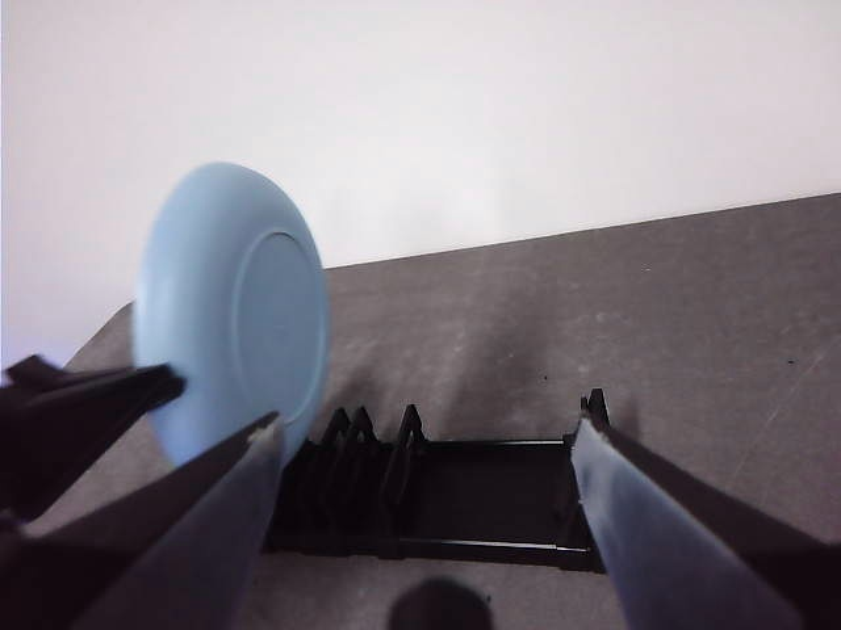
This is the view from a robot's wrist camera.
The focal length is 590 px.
Question: Do we move right or left to line up with the blue plate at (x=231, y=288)? Format: JSON
Answer: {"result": "left"}

Question: How much more must the gripper move forward for its fingers to be level with the blue plate? (Unit: cm) Round it. Format: JSON
Answer: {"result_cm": 23}

